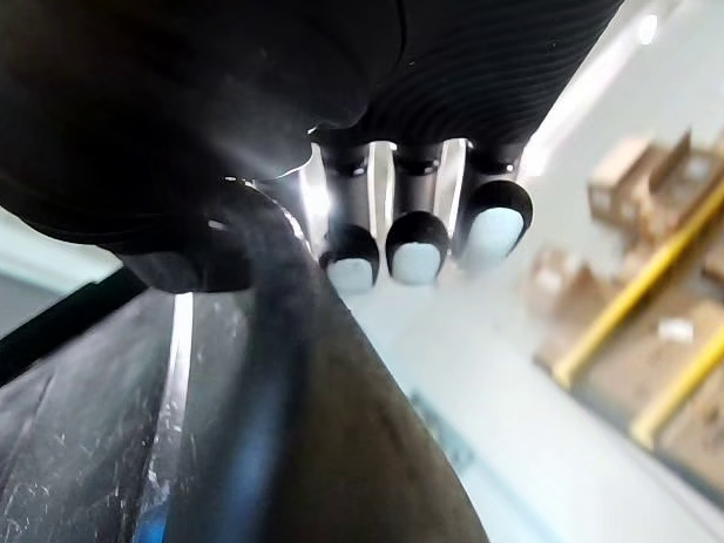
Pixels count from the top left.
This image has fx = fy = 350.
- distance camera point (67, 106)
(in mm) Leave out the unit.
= 46
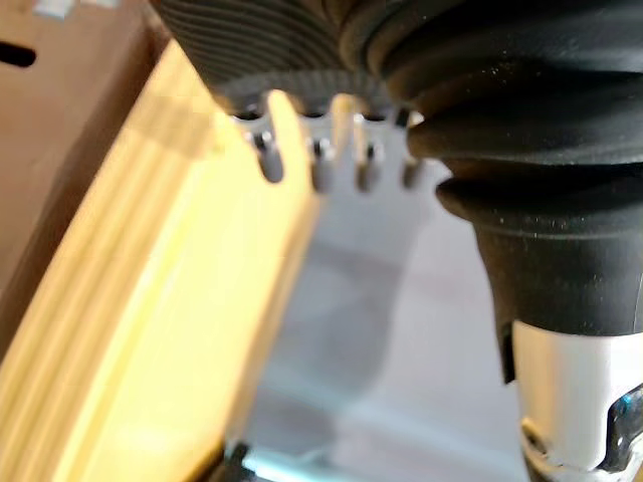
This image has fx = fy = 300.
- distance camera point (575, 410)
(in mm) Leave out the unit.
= 61
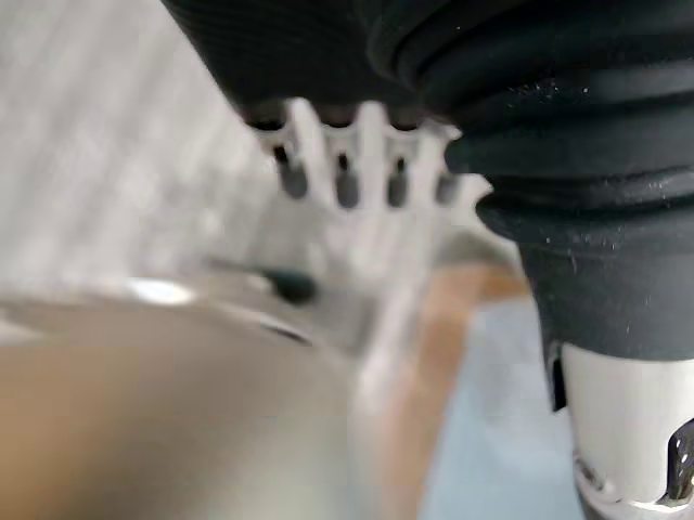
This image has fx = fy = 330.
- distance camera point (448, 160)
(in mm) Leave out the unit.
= 82
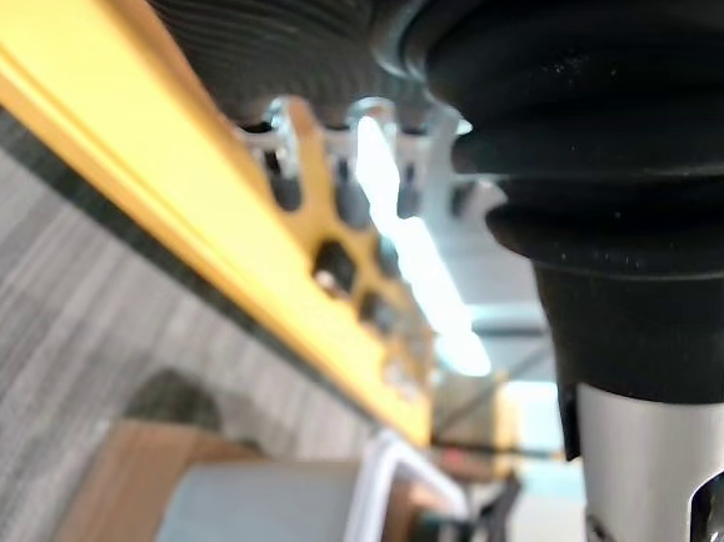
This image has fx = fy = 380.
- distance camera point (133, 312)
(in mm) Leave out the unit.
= 661
